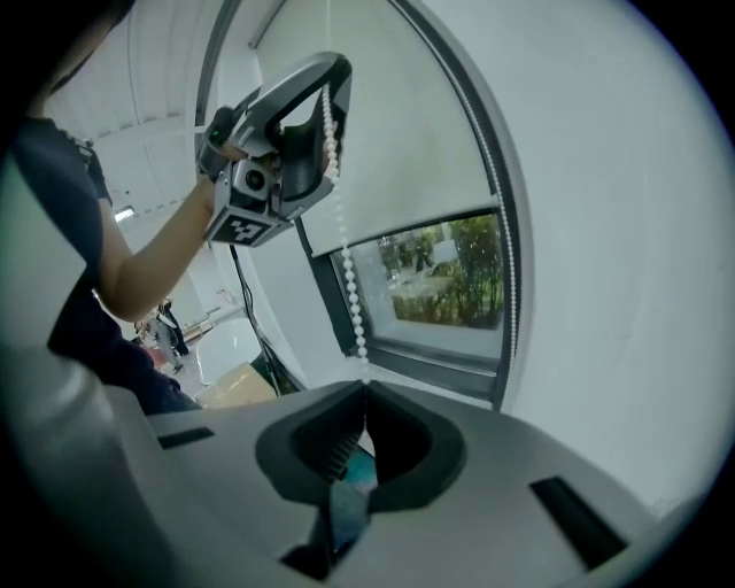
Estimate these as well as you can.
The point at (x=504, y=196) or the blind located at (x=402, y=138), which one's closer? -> the point at (x=504, y=196)
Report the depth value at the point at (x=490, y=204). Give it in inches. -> approx. 11.5 inches
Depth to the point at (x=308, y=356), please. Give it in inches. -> approx. 31.3 inches
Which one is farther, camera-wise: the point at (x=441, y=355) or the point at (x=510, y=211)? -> the point at (x=441, y=355)
